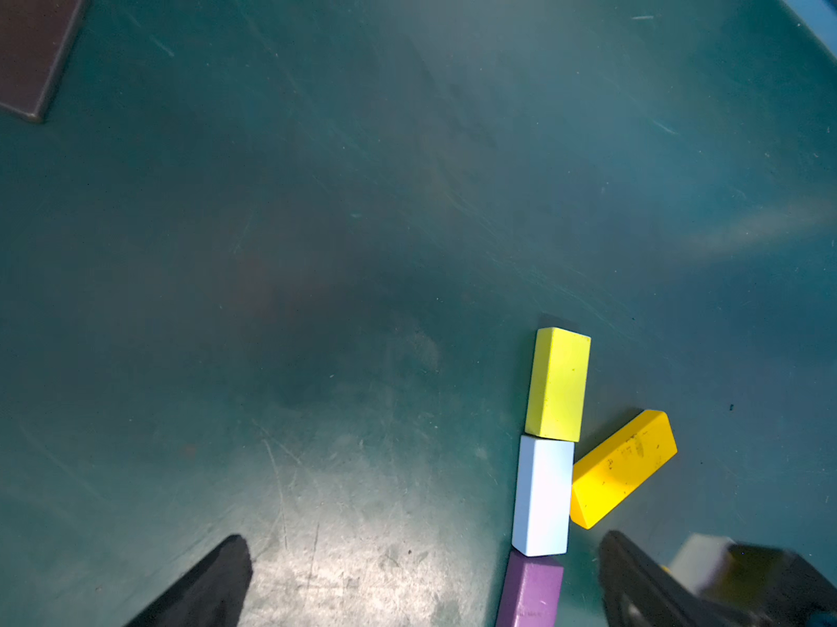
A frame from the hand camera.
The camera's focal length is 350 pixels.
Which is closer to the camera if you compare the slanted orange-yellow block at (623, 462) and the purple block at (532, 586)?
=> the purple block
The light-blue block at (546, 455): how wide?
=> 3 centimeters
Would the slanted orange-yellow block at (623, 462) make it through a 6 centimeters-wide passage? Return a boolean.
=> true
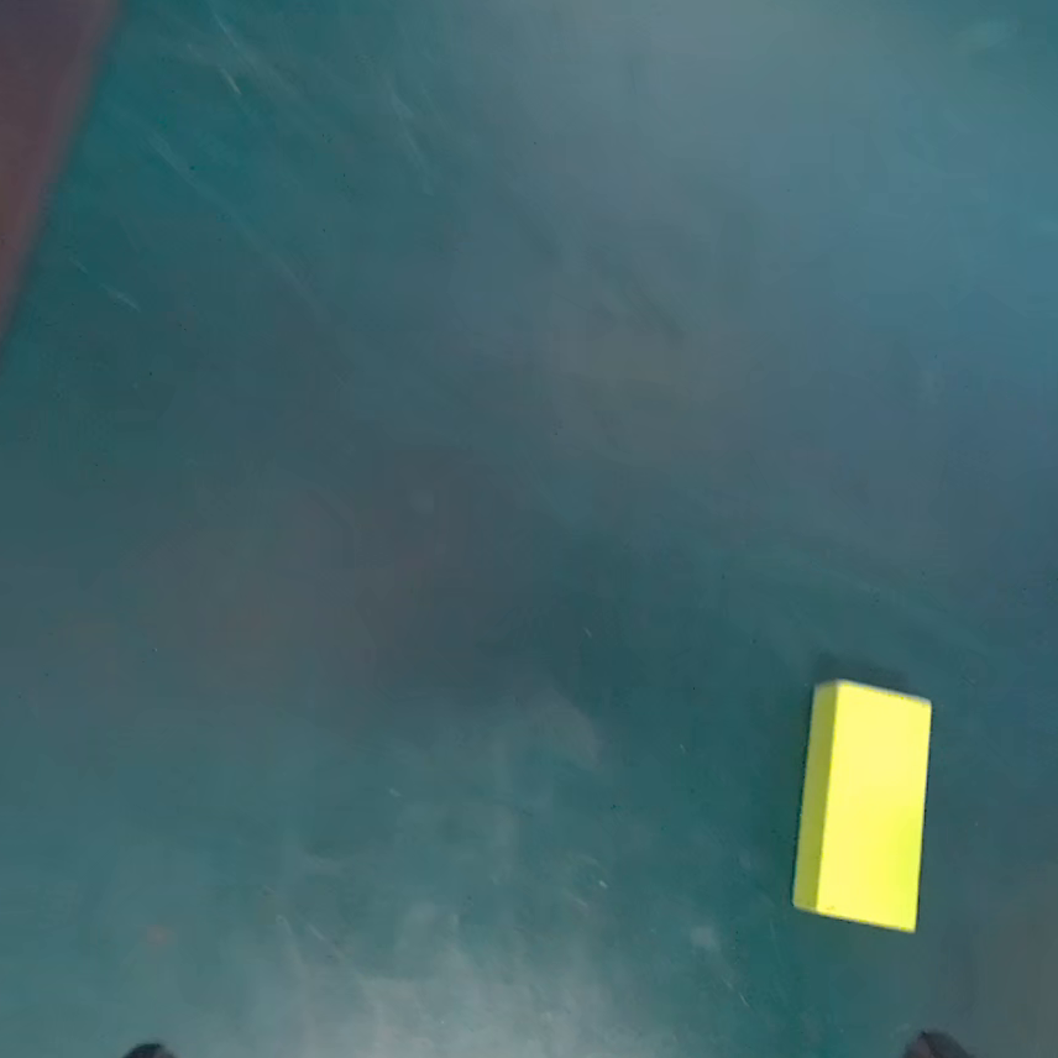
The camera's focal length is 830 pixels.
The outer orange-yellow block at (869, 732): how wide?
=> 3 centimeters
